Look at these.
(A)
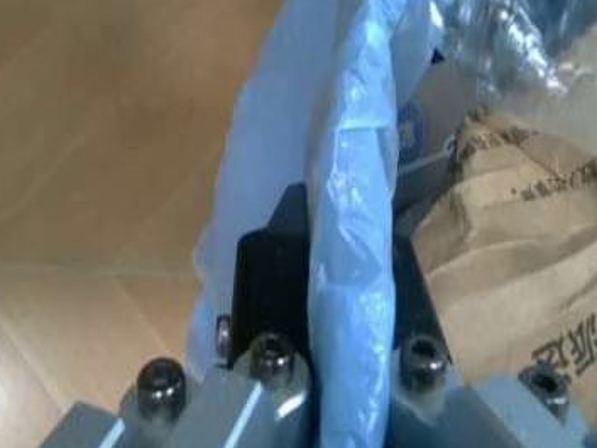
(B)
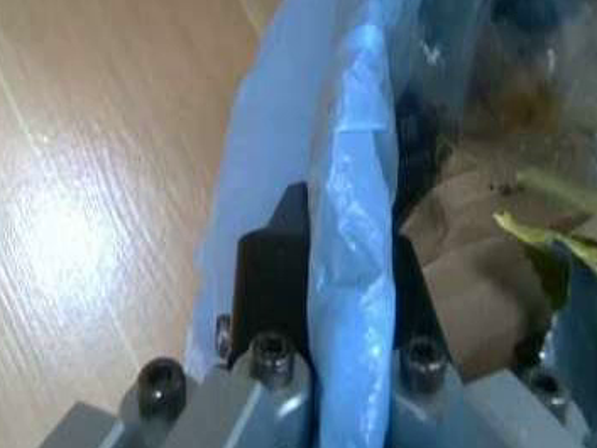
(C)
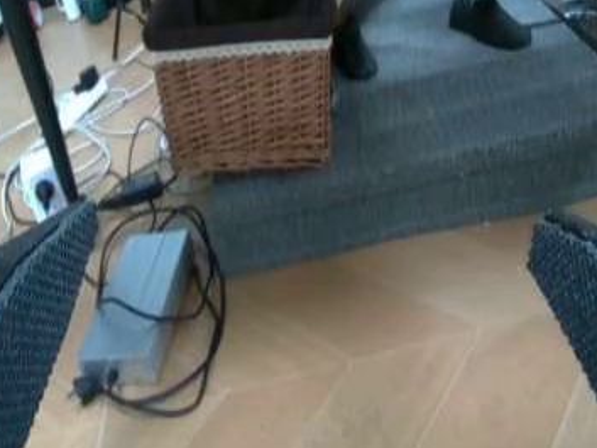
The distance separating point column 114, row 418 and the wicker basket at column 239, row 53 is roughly 47.8 cm.
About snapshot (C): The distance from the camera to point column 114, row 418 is 82.5 cm.
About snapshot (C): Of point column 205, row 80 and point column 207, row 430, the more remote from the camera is point column 205, row 80.
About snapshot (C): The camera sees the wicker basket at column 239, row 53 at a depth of 90.3 cm.
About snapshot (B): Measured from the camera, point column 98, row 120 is 31.2 cm away.
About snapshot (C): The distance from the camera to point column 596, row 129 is 94.3 cm.
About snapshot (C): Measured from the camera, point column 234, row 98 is 94.2 cm away.
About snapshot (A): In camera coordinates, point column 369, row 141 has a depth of 9.5 cm.
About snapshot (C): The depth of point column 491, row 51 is 115.2 cm.
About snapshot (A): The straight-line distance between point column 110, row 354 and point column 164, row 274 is 11.6 cm.
